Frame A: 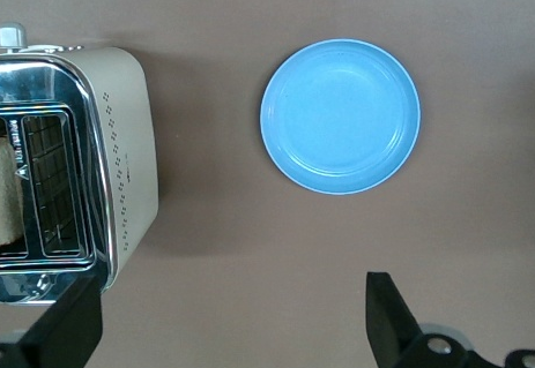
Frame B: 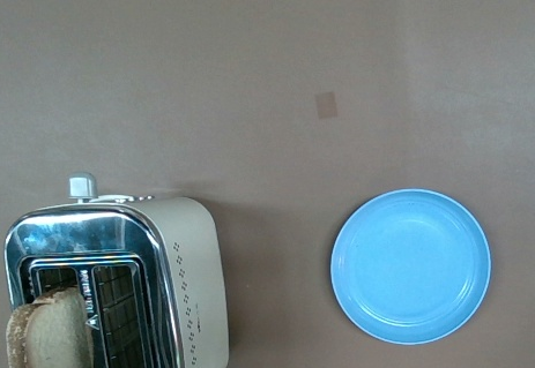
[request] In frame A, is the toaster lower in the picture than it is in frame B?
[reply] no
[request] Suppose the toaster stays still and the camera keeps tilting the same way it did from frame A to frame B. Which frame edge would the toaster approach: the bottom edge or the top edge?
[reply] the bottom edge
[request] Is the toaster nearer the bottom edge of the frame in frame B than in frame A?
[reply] yes
